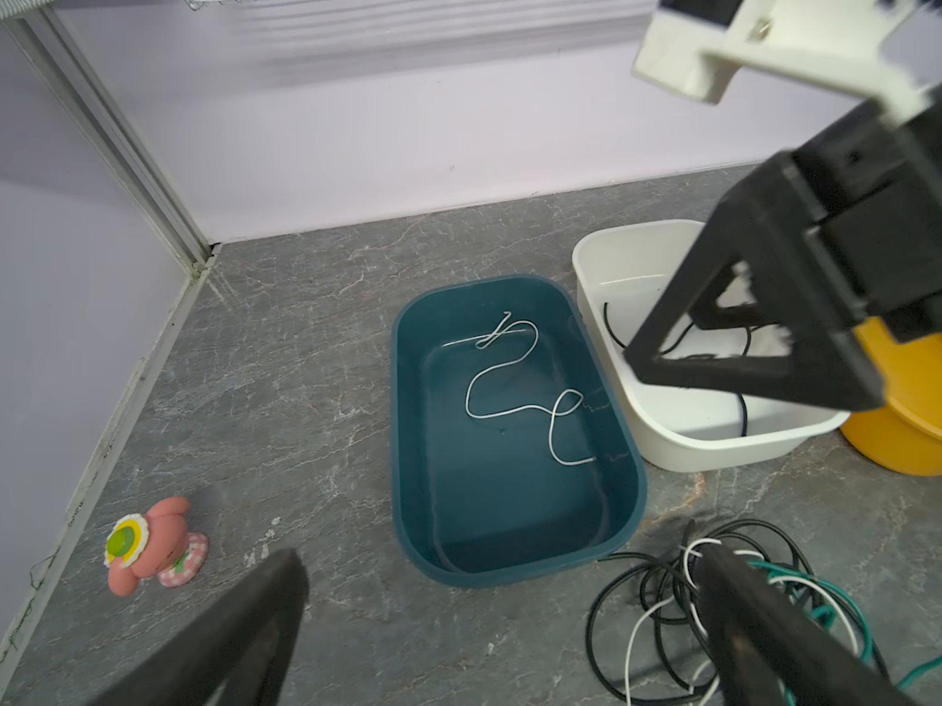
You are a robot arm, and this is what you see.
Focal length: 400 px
After spinning the image half a turn, is the white bin located at (635, 260) on the left-hand side? yes
Is a small leftward camera yaw a good way to centre the white bin located at (635, 260)? no
